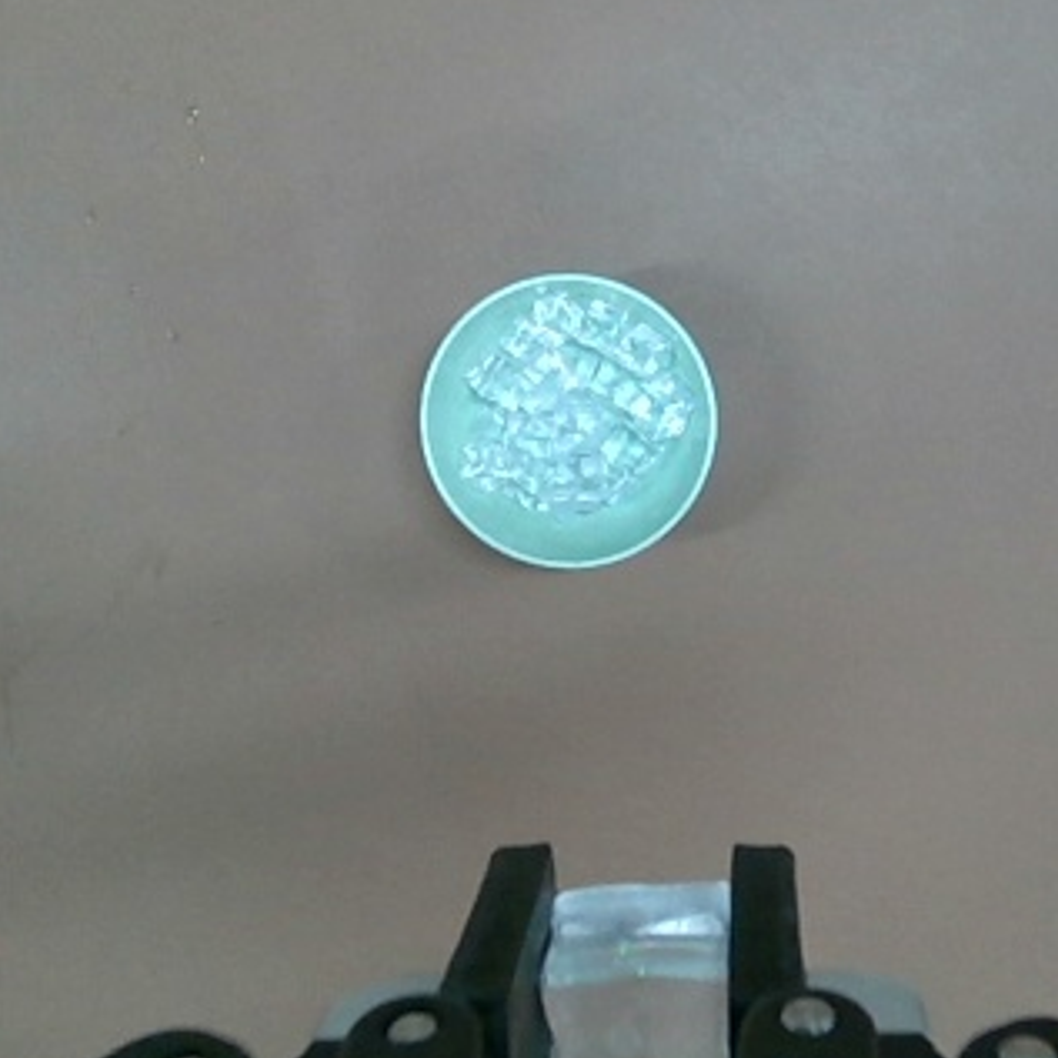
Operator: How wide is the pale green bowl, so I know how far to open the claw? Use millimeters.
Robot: Something like 135 millimeters.
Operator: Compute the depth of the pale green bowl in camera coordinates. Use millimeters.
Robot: It's roughly 610 millimeters from the lens.
